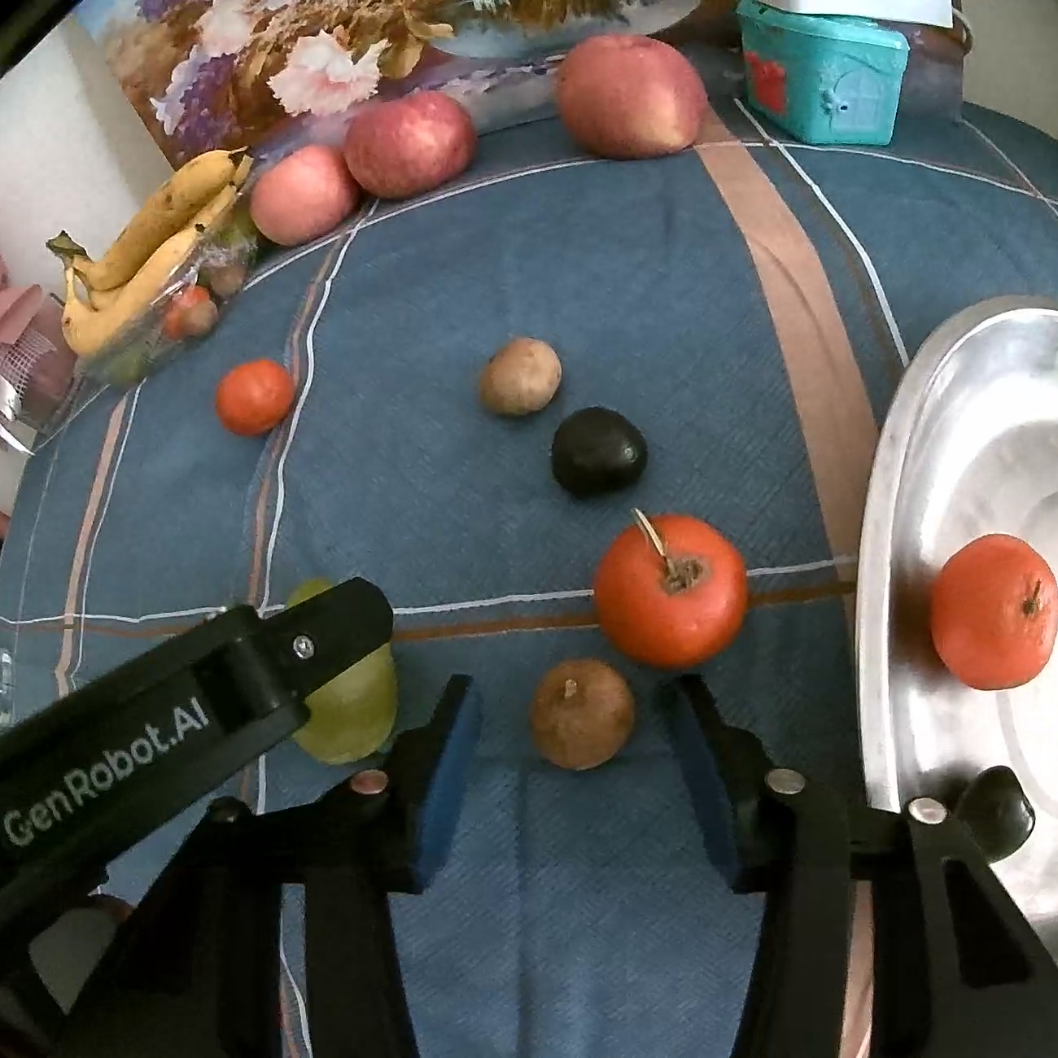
Input: Measured side to side, is the brown fruit at 583,714 larger than 2 inches?
Output: No.
Input: Which has the lower depth value, the orange at 995,604 or the green fruit at 353,710? Tell me briefly.
Output: That would be the orange.
